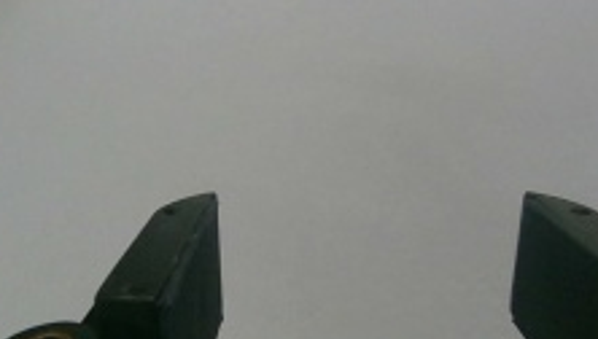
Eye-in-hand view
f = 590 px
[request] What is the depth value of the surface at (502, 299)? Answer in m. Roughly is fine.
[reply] Around 0.18 m.
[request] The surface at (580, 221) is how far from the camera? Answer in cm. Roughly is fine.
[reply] Around 9 cm.
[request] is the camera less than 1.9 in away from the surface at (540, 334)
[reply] No.
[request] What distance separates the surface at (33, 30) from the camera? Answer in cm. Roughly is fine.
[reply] Around 33 cm.
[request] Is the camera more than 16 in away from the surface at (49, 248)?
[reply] No.
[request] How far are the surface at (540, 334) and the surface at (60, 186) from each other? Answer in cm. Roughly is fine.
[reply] Around 22 cm.
